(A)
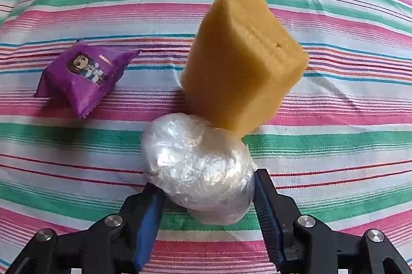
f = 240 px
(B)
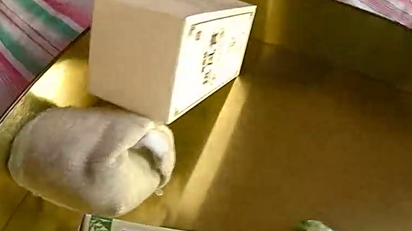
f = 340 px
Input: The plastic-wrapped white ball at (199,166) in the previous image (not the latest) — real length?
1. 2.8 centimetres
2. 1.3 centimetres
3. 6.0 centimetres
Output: 3
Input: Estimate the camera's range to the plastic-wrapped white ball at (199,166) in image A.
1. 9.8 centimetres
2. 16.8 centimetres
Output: 1
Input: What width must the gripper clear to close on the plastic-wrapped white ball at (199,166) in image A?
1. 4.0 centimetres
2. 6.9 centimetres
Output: 1
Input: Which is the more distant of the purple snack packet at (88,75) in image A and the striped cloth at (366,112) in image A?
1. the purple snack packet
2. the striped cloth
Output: 2
